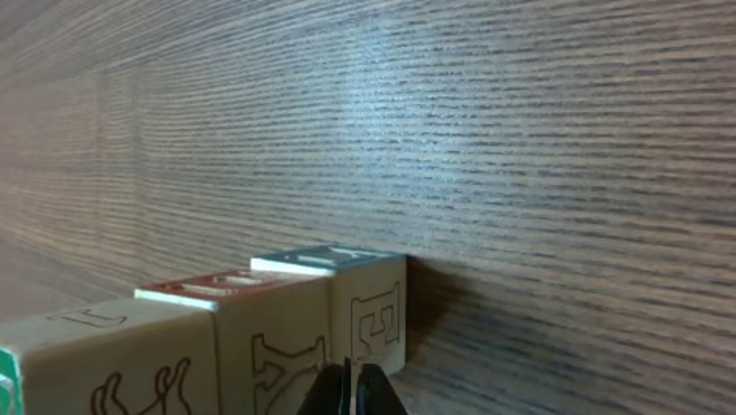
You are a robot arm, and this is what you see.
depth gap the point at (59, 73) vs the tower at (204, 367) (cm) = 20
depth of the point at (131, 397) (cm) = 7
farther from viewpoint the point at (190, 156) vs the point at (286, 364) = point at (190, 156)
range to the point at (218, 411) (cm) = 9
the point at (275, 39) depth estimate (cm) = 17
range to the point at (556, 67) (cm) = 11
